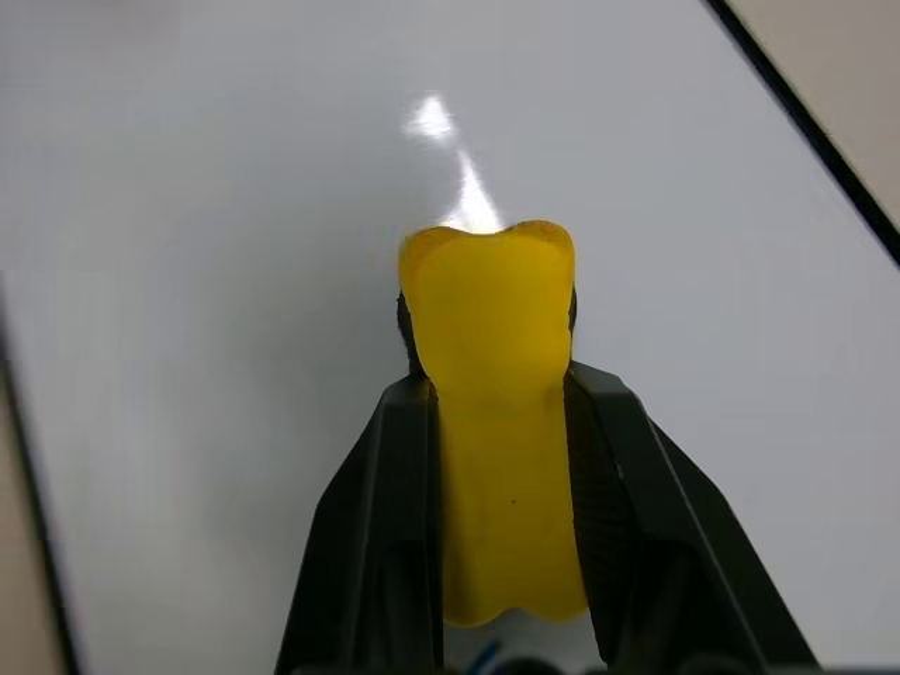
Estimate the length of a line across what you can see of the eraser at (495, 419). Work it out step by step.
Physical span ≈ 6.0 cm
Opposite edges: (484, 234), (508, 609)
Span in the image = √((508 - 484)² + (609 - 234)²) = 376 px
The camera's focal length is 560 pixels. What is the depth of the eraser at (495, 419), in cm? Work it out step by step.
Distance = focal length × physical span / span in the image = 560 × 6.0 / 376 = 8.9 cm
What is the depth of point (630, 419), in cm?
7.5
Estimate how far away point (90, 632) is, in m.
0.120
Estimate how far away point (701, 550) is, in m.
0.060
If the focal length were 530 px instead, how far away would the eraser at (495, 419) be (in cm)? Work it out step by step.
Distance = focal length × physical span / span in the image = 530 × 6.0 / 376 = 8.5 cm
